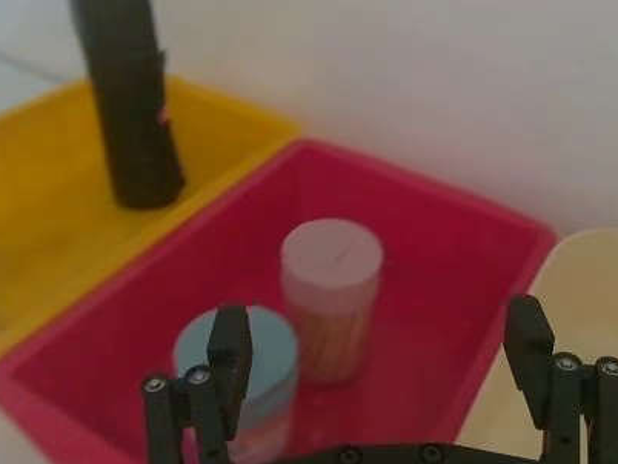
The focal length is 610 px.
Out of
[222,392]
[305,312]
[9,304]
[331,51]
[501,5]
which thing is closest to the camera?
[222,392]

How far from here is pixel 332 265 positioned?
0.290 m

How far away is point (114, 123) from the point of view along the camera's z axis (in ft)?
1.300

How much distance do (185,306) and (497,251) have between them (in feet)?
0.601

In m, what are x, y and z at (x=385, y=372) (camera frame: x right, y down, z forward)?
(0.043, 0.079, 0.341)

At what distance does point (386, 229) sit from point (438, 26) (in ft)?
0.432

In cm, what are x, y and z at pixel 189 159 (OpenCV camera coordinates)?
(-9.2, -5.7, 47.5)

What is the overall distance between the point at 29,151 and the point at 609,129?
383 mm

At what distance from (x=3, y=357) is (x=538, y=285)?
9.58 inches

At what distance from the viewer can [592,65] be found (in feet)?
1.061

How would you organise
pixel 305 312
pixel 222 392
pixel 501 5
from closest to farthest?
pixel 222 392 < pixel 305 312 < pixel 501 5

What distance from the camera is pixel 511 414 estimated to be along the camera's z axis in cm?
31.2

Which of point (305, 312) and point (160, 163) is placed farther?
point (160, 163)

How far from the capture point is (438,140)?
406 millimetres

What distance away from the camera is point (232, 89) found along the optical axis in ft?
1.578

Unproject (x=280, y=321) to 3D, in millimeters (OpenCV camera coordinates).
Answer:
(-12, 38, 257)

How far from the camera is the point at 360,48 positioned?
0.401 metres

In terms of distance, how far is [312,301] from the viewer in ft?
0.948

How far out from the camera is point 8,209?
43.9 centimetres

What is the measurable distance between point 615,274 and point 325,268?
17.4 cm

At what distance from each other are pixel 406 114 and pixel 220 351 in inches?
11.23

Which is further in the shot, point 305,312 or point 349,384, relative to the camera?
point 349,384

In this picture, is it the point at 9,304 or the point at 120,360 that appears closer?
the point at 120,360
